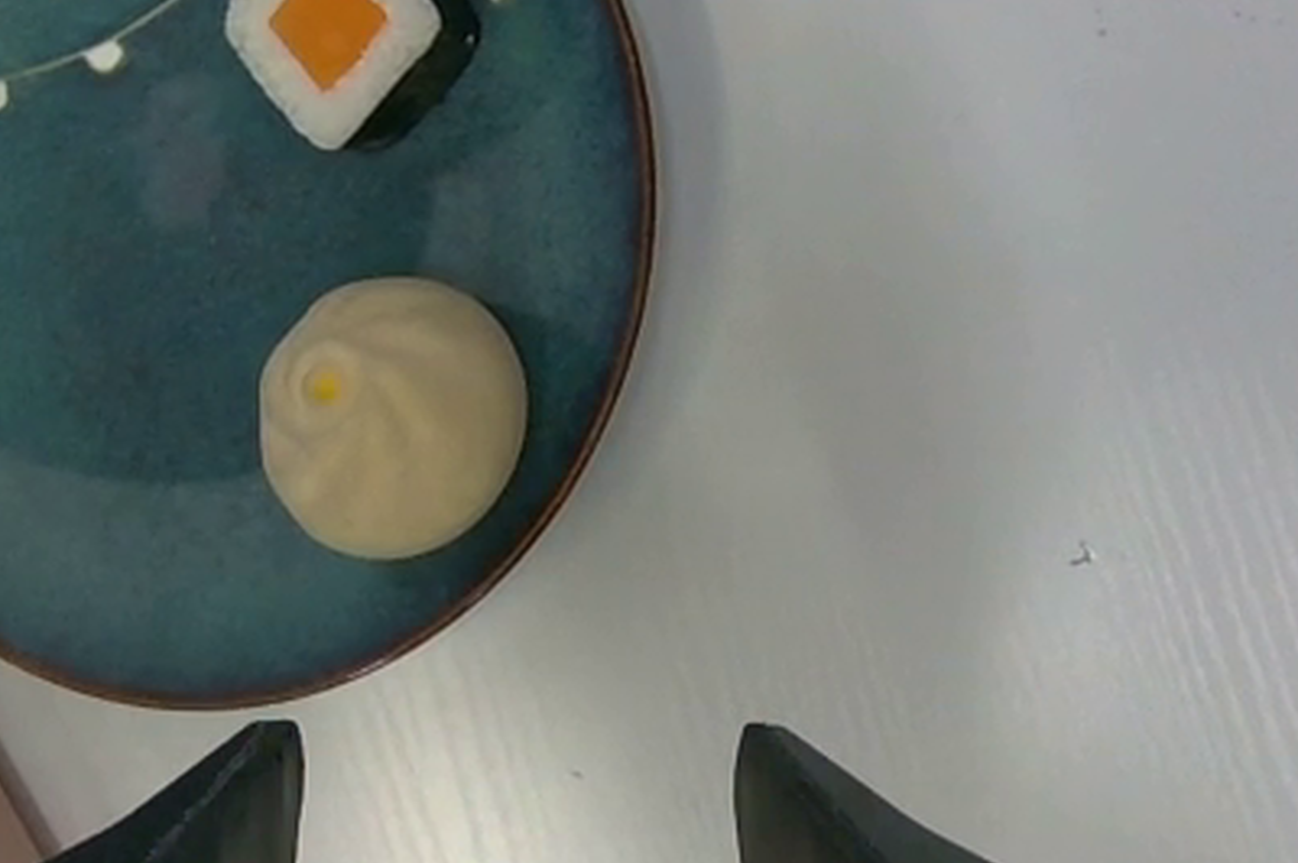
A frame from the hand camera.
Given the orange-topped cube @ (x=342, y=14) and the beige bun, the object that is smaller in reality is the orange-topped cube.
Left/right direction to push the plate @ (x=95, y=413) to the beige bun: right.
The plate @ (x=95, y=413) is the target; the vertical direction the orange-topped cube @ (x=342, y=14) needs to travel in the image is down.
In this picture, the plate @ (x=95, y=413) is positioned, with respect to the orange-topped cube @ (x=342, y=14), to the left.
Sliding the beige bun over to the orange-topped cube @ (x=342, y=14) would move it in the image in this vertical direction: up.
